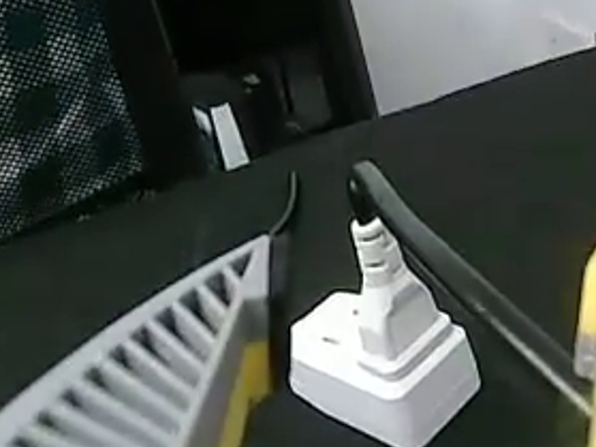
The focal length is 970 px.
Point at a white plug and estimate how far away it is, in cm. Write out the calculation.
Position in the image: (381, 360)
Edges: (325, 301), (478, 387)
Apparent span = √((478 − 325)² + (387 − 301)²) = 176 px
Physical span ≈ 4.4 cm
Depth = focal length × physical span / apparent span = 970 × 4.4 / 176 = 24.2 cm
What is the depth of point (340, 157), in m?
0.39
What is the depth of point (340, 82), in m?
1.63
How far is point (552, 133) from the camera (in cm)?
36.2
